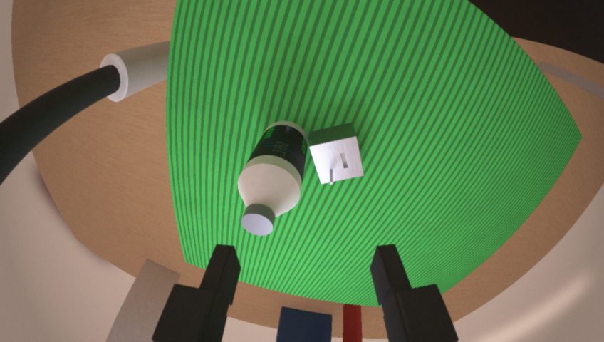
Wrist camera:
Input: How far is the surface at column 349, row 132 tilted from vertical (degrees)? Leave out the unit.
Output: 0
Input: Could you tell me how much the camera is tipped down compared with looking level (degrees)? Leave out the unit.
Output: 55
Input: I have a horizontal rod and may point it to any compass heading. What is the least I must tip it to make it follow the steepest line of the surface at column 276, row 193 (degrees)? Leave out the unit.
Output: 56
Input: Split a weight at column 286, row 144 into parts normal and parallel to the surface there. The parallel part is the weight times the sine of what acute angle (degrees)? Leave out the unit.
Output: 90
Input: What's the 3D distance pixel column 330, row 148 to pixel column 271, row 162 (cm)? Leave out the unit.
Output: 9
